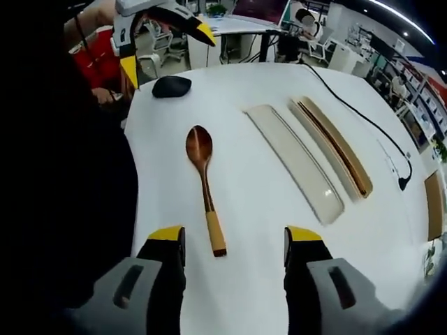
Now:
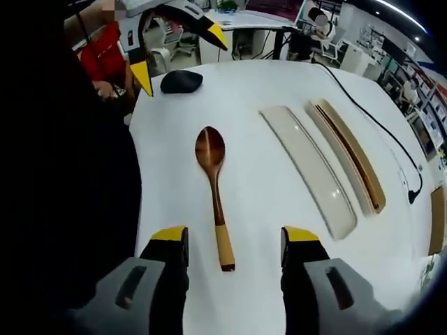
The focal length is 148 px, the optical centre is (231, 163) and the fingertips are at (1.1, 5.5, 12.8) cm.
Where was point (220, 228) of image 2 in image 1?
[210, 214]
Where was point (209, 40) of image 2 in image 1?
[199, 38]
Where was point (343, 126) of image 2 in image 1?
[326, 121]
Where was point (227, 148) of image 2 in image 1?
[214, 143]
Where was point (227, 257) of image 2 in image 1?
[218, 242]
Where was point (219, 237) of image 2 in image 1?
[209, 223]
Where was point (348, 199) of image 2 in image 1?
[333, 186]
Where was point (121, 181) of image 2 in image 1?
[119, 182]
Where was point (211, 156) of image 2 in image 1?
[200, 152]
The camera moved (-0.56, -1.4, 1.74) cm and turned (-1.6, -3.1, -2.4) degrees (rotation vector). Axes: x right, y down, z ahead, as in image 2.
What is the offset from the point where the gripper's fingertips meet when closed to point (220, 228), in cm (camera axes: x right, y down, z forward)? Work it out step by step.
Same point in image 1: (210, 214)
Lens distortion: small
Without the rotation = (210, 214) rotated by (1.6, 3.1, 2.4) degrees = (216, 208)
Shift in y = 208 - 228 = -20 px
Pixels from centre = 208 - 163 = 45 px
Depth = (focal length * move down - pixels from centre * move ahead) / shift = (148 * (-1.4) - 45 * 1.74) / (-20) = (-207.2 - 78.3) / (-20) = -285.5 / (-20) = 14.3 cm
Right of the camera ~ -1.1 cm
Down from the camera ~ 6.7 cm
Offset = (right, down, depth) - fingertips = (-1.1, 6.7, 14.3) - (1.1, 5.5, 12.8) = (-2.2, 1.2, 1.5) cm
Between the fingers? maybe
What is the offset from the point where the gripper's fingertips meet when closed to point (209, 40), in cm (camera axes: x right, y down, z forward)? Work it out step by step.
Same point in image 1: (199, 38)
Lens distortion: too large to triangulate
Depth ~ 16.4 cm
Right of the camera ~ -3.2 cm
Down from the camera ~ -18.7 cm
Offset = (right, down, depth) - fingertips = (-3.2, -18.7, 16.4) - (1.1, 5.5, 12.8) = (-4.3, -24.2, 3.6) cm
Between the fingers? no
